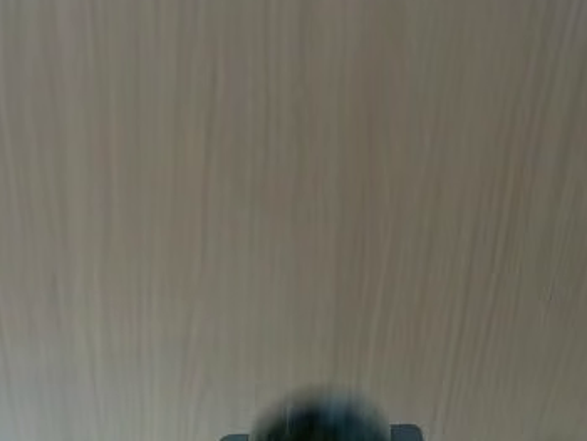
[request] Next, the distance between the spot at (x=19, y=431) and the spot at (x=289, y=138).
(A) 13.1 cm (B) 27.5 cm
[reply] (B)
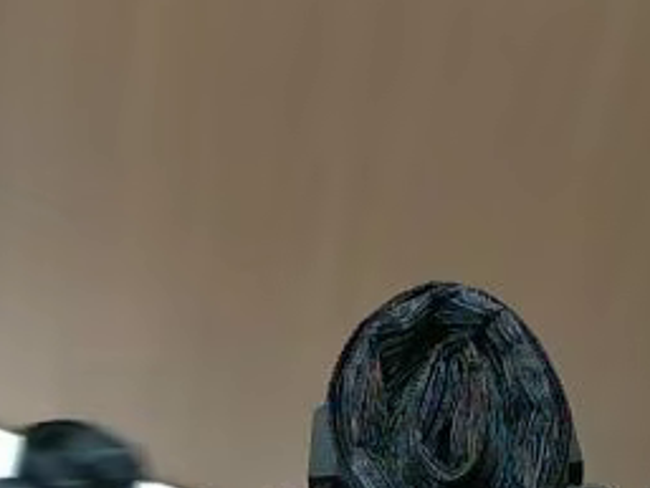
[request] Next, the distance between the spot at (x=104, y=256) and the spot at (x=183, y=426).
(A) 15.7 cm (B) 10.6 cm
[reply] (B)
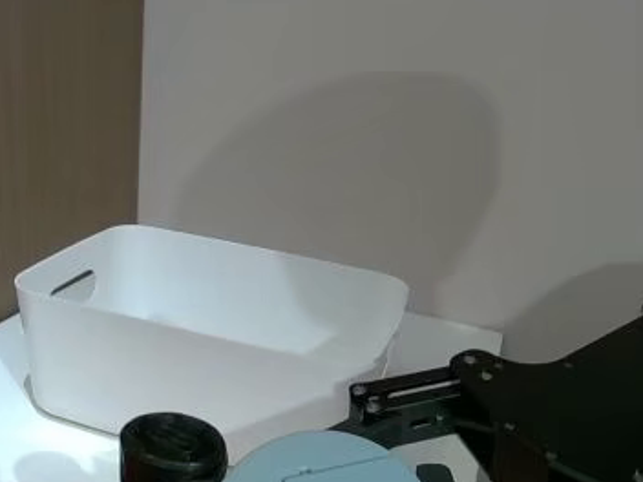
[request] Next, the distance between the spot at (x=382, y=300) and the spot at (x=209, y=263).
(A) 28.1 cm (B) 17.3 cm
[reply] (B)
